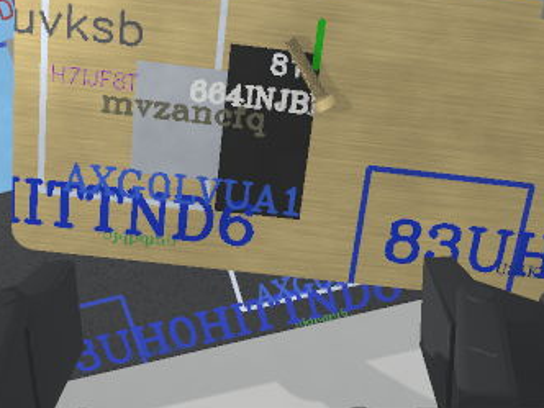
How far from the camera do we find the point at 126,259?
0.46 meters

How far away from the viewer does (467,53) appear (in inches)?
15.91

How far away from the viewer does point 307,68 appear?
1.312ft

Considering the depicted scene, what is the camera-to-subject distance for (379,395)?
1404 mm
